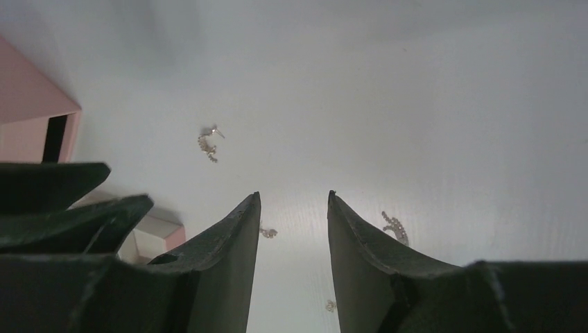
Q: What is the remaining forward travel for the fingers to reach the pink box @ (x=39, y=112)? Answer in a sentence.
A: Counting only the direction the gripper points, the pink box @ (x=39, y=112) is ahead of the jaw tips by 6.5 in.
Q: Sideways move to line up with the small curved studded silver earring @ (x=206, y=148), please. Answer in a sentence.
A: The lateral move that lines the hand up with the small curved studded silver earring @ (x=206, y=148) is 3.5 in left.
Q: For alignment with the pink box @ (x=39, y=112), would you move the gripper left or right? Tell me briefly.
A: The pink box @ (x=39, y=112) is positioned to the gripper's left.
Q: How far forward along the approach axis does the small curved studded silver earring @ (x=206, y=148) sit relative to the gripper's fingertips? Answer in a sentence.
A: Moving straight along its axis, the tool tip reaches the level of the small curved studded silver earring @ (x=206, y=148) after 4.9 in.
